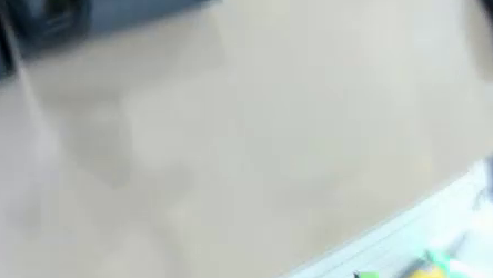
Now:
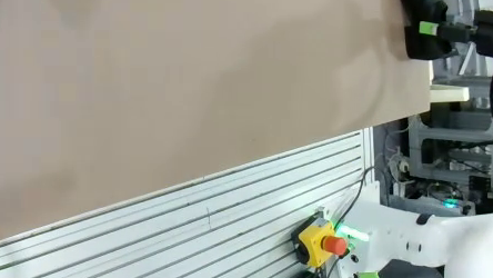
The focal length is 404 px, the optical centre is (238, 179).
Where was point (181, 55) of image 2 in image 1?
[233, 173]
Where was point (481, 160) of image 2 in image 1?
out of view
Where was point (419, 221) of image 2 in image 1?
out of view
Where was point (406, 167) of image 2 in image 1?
out of view
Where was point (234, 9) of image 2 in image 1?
[283, 104]
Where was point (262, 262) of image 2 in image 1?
out of view
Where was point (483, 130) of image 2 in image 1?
out of view
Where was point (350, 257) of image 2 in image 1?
out of view
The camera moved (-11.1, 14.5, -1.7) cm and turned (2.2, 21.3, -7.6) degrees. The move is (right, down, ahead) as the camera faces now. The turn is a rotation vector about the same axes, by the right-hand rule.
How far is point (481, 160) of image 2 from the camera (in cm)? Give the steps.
Same point in image 1: out of view, so can't triangulate
Estimated depth ≈ 232.4 cm
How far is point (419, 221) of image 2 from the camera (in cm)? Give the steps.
Same point in image 1: out of view, so can't triangulate
Estimated depth ≈ 81.4 cm
